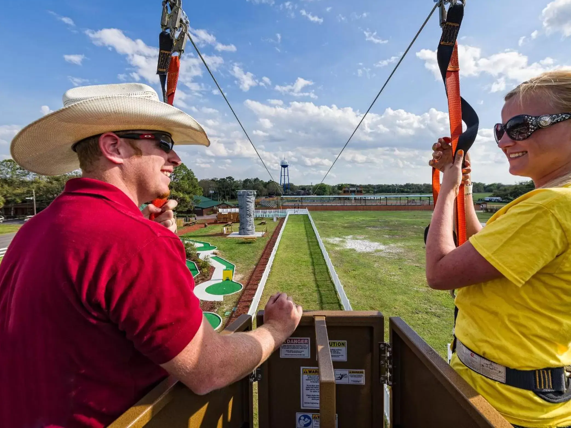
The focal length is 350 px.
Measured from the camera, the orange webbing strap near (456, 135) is 70.7 cm away.
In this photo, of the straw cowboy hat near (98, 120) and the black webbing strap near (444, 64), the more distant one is the black webbing strap.
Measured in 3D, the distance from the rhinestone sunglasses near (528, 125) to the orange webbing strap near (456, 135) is 15.8 cm.
